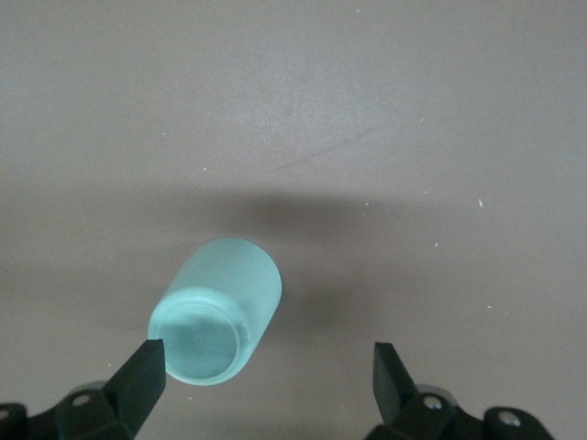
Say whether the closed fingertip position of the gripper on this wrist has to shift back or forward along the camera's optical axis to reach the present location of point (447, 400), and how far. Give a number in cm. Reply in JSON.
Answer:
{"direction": "back", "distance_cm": 5.8}

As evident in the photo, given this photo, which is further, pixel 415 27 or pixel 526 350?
pixel 526 350

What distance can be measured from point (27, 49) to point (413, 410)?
1.018 ft

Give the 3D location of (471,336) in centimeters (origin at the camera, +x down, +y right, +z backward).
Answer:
(8.8, 13.5, -26.9)

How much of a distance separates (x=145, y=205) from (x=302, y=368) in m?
0.17

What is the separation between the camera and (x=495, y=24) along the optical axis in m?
0.23

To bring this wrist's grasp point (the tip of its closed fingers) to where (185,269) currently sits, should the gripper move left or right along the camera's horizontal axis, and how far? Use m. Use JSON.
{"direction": "left", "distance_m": 0.057}

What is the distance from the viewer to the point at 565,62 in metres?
0.23

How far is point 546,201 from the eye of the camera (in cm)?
25.0

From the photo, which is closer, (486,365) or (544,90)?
(544,90)

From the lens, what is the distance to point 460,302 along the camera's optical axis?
26.5 centimetres

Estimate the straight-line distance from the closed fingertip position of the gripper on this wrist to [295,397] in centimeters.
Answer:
14.4

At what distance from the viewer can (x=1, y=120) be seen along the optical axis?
0.25 metres

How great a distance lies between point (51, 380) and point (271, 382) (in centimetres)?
17.8

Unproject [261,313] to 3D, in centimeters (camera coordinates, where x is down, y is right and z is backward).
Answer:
(5.5, -2.0, -21.0)

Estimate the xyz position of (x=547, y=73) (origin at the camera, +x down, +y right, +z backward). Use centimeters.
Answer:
(-9.9, 16.9, -23.6)

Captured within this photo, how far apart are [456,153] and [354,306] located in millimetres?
132

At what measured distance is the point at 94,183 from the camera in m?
0.26

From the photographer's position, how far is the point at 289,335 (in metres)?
0.27

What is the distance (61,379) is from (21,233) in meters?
0.12

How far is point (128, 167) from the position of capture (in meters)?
0.25

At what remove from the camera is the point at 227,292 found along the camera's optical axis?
187mm

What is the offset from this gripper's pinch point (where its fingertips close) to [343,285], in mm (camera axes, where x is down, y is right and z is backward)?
(-12, 46, -101)

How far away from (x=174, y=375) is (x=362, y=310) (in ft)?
0.46
